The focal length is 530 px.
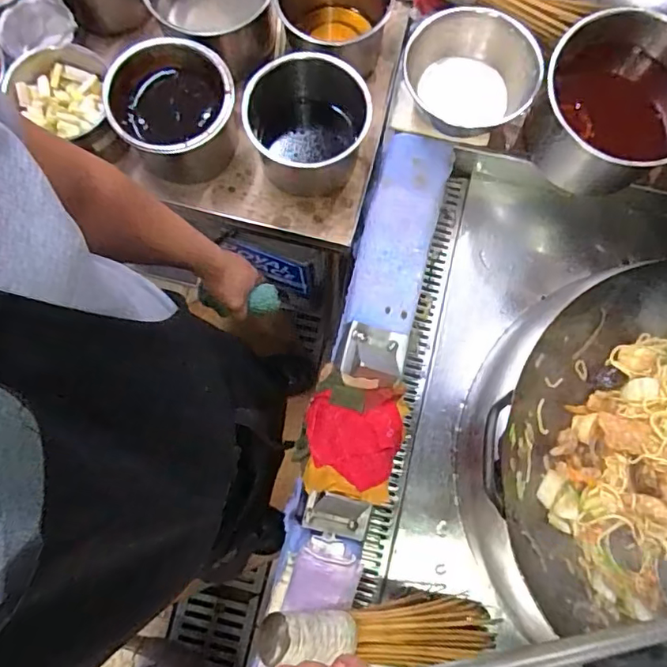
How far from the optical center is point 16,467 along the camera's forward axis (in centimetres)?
24.2

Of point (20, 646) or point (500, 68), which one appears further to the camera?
point (500, 68)

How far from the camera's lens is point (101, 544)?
279 mm

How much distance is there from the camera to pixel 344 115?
0.754 metres

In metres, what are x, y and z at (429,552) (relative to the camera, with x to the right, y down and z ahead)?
(0.125, 0.285, 0.693)

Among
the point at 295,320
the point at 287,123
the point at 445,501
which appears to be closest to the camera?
the point at 445,501

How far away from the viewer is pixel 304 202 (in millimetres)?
745

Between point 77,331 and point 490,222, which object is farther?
point 490,222

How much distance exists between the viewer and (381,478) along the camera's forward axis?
63.1cm

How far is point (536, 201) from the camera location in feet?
2.576

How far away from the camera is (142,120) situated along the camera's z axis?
69.6cm

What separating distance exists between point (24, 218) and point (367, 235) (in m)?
0.507

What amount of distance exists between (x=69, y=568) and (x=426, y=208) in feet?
1.922

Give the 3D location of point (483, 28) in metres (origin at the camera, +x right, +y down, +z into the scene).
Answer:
(0.195, -0.398, 0.695)

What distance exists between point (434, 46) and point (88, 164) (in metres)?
0.504

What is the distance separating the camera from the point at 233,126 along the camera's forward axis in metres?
0.754

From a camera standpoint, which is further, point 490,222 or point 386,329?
point 490,222

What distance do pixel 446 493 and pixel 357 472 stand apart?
14.9cm

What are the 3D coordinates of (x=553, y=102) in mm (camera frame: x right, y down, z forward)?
(259, -272, 627)

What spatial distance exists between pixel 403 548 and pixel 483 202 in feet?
1.644

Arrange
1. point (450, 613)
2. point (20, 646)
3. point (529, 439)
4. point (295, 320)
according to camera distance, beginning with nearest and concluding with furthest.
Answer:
point (20, 646), point (529, 439), point (450, 613), point (295, 320)

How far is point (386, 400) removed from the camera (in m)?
0.645

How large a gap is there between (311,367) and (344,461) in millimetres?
804
